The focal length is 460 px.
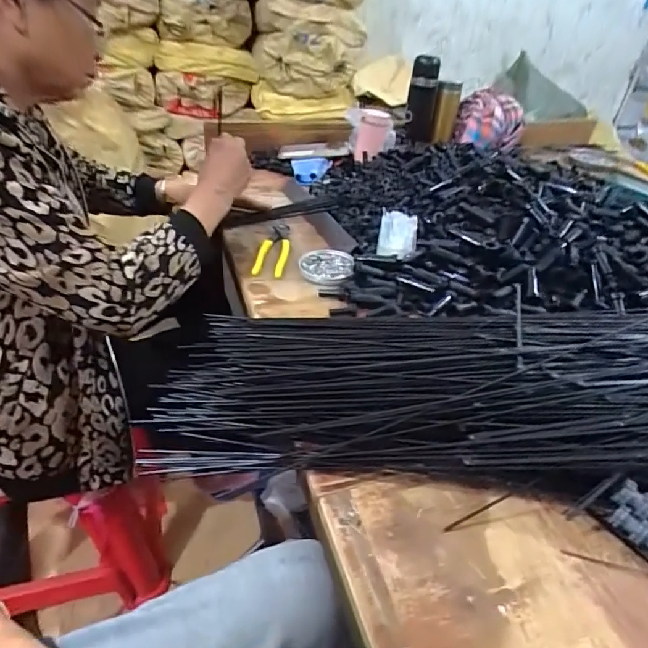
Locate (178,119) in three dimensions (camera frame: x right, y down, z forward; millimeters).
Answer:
(-637, -897, 2026)

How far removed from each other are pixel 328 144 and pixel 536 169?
0.477m

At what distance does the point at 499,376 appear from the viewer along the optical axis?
0.459 m

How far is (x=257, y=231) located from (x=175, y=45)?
142.2 cm

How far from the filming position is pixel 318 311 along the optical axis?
0.635 m

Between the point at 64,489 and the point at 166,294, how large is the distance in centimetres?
35.5

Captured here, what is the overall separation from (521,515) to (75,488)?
2.071 ft

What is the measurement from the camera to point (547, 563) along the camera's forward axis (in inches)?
14.85

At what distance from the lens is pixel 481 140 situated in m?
1.149

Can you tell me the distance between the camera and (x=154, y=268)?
583mm

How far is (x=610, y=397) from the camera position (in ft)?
1.416

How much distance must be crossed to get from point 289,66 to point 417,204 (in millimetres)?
1417

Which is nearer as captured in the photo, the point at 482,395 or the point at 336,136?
the point at 482,395

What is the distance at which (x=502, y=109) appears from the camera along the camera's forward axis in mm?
1132

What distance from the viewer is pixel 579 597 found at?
14.07 inches

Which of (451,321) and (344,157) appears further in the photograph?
(344,157)

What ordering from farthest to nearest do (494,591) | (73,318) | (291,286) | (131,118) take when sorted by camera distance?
(131,118)
(291,286)
(73,318)
(494,591)

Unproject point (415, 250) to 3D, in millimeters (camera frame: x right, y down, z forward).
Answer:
(142, -114, 723)

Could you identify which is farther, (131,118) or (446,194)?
(131,118)

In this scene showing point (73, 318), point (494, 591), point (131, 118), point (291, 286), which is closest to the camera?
point (494, 591)

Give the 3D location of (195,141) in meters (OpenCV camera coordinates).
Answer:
(-0.569, -0.807, 2.045)

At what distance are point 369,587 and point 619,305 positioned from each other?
19.62 inches

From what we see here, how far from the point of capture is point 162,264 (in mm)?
593
